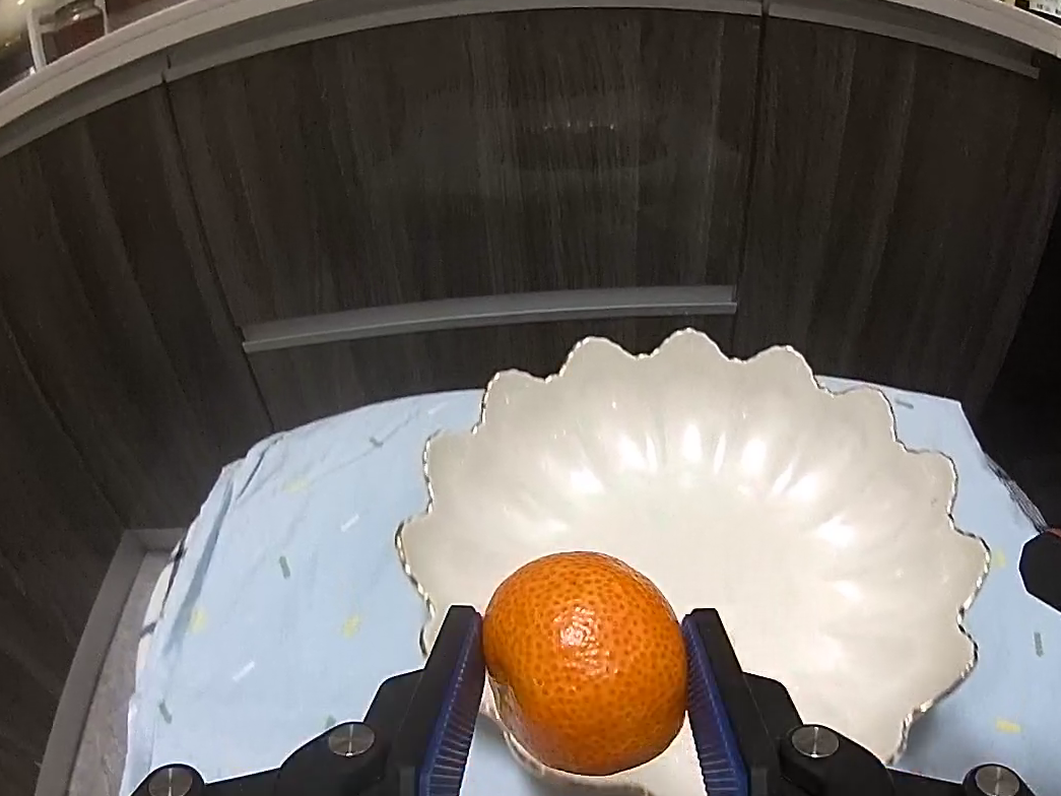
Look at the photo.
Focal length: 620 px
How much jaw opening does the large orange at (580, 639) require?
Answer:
0.035 metres
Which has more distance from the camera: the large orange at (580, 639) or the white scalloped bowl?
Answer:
the white scalloped bowl
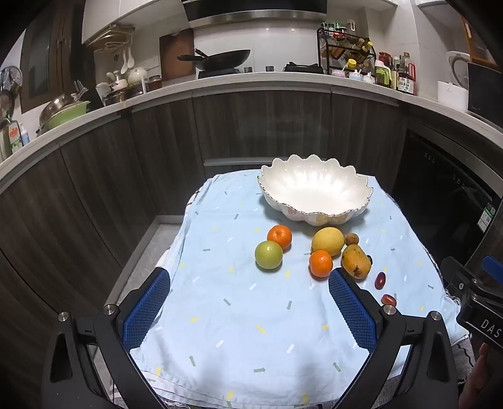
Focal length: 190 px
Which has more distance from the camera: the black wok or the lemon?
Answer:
the black wok
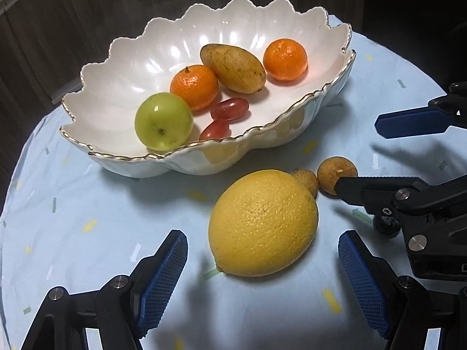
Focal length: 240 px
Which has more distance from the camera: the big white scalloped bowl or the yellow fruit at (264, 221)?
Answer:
the big white scalloped bowl
